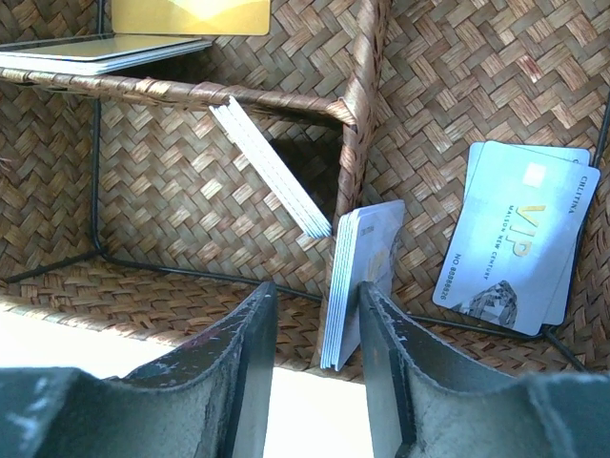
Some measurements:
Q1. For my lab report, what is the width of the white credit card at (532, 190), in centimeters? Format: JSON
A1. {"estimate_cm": 5.2}

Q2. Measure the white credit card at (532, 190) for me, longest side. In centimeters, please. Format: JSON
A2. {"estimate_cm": 8.4}

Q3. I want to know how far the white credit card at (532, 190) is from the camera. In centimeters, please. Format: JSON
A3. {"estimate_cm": 19.5}

